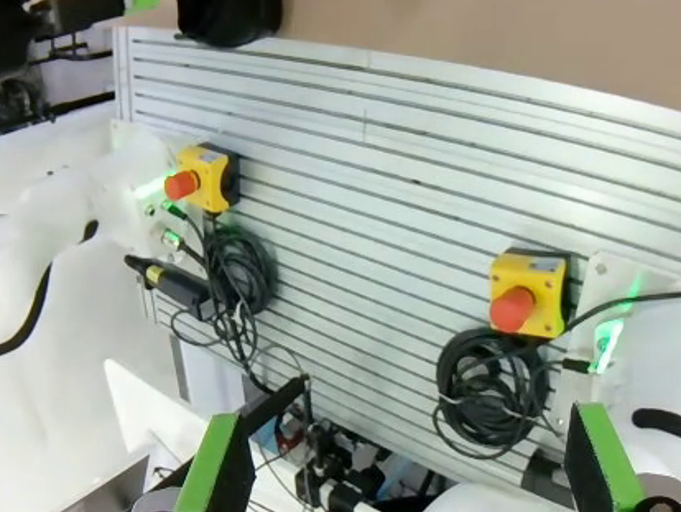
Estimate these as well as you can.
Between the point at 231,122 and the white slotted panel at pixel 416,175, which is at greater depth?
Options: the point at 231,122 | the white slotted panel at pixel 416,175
the point at 231,122
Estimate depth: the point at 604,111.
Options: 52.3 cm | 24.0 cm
52.3 cm
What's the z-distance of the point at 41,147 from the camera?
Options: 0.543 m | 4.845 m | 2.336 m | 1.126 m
1.126 m
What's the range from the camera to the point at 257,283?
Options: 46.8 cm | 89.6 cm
89.6 cm
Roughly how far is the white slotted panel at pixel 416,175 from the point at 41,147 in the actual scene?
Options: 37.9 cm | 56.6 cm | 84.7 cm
84.7 cm
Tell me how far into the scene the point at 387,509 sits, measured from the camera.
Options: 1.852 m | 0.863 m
0.863 m
